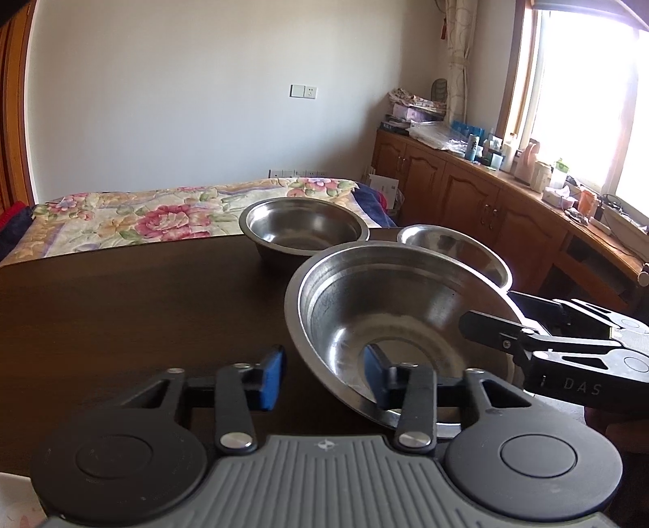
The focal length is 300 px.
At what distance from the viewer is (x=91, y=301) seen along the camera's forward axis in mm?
219

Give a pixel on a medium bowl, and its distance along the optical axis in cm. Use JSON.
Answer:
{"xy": [304, 228], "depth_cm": 34.3}

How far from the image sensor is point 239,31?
4.223 feet

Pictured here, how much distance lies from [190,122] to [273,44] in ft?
2.337

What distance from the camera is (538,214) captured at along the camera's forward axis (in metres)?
0.981

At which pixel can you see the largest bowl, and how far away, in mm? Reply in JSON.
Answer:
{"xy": [390, 309], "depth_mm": 231}

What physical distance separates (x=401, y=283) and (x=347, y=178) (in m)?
2.083

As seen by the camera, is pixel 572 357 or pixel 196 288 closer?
pixel 572 357

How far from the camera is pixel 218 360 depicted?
0.663 ft

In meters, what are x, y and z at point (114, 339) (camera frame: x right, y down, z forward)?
(-0.170, 0.045, 0.194)

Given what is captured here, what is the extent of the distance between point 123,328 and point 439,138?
173.3cm

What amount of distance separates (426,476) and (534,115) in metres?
1.990

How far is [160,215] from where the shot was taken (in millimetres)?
925

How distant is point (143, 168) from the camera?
1584mm

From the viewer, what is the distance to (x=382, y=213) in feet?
3.870

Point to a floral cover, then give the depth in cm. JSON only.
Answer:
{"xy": [142, 215], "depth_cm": 90.3}

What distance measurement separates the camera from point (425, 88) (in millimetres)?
1868

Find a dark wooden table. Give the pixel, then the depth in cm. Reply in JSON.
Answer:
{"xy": [122, 305], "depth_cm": 22.4}

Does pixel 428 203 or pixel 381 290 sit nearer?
pixel 381 290

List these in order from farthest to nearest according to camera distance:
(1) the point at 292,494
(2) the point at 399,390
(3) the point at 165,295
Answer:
(3) the point at 165,295, (2) the point at 399,390, (1) the point at 292,494

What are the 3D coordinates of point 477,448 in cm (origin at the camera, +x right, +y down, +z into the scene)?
(3.3, 3.7, 5.5)
